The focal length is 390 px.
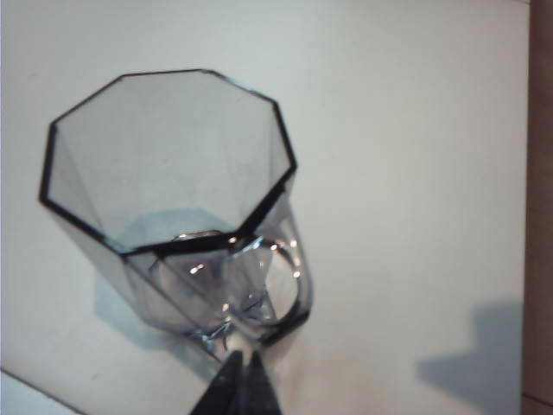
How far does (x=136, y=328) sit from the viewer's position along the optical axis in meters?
0.19

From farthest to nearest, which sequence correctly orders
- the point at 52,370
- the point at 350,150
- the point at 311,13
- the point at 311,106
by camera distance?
the point at 311,13 > the point at 311,106 > the point at 350,150 > the point at 52,370

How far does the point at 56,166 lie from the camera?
4.71 inches

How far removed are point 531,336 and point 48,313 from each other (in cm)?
24.6

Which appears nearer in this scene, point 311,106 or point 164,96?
point 164,96

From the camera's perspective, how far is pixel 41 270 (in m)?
0.21

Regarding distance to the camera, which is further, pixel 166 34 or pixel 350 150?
pixel 166 34

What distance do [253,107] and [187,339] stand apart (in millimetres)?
116

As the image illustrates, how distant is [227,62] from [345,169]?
138mm

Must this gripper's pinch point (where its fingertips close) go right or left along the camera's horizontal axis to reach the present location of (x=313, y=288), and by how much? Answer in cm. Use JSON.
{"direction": "right", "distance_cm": 2.5}

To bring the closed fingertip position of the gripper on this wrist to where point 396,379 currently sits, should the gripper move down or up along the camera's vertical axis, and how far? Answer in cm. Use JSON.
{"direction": "down", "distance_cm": 4.4}

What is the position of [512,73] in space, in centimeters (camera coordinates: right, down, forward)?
(19.7, -11.7, 34.0)

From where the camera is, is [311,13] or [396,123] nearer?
[396,123]

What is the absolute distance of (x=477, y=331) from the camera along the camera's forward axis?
20.5cm

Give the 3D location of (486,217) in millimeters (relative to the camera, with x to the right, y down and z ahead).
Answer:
(128, 6, 249)

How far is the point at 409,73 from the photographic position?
32.7cm

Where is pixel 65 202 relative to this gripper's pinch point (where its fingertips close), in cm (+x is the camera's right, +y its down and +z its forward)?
(-5.6, -4.0, 2.2)

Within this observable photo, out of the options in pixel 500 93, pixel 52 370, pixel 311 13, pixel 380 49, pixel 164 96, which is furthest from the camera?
pixel 311 13

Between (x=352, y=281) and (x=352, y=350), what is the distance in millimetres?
37

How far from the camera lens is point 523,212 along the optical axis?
253 mm

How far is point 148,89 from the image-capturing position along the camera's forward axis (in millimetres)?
148

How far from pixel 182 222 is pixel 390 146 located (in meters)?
0.15

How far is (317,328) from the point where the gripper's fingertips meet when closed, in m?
0.11

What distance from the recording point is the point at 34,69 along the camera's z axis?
294 millimetres

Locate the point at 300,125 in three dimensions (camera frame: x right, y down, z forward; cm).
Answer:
(1.2, -6.0, 28.3)

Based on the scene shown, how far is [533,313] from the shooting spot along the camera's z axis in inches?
8.45

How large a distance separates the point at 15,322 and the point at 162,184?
103 millimetres
